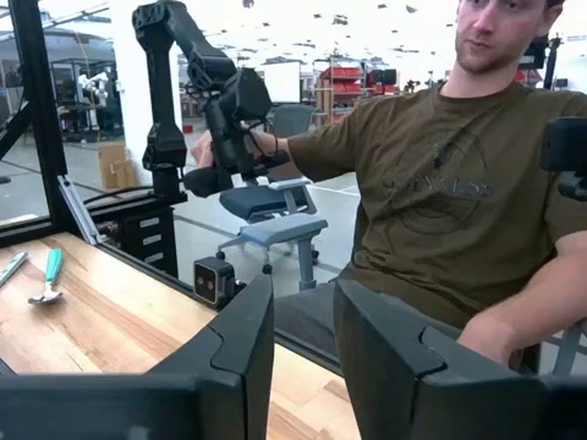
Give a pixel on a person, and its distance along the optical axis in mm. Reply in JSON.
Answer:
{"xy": [460, 183], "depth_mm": 632}

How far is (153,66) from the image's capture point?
707 mm

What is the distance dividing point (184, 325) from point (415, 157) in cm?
46.5

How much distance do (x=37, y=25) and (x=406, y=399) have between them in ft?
2.548

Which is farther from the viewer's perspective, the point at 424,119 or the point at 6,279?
the point at 424,119

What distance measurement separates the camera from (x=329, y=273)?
2.125m

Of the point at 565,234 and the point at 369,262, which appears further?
the point at 369,262

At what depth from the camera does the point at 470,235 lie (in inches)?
24.65

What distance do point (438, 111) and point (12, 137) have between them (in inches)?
27.62

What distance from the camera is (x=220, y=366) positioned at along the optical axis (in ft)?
0.195

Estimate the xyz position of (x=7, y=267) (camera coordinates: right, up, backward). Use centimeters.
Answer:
(-41.4, -6.8, -54.3)

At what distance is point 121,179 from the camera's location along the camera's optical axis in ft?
11.260

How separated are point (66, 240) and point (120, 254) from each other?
0.454 feet

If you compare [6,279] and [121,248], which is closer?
[6,279]

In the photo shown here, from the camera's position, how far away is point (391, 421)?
7.0 centimetres

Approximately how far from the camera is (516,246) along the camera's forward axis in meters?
0.610

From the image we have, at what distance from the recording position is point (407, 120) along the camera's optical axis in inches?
27.85

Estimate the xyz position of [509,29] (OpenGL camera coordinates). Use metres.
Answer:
(0.299, 0.265, -0.569)
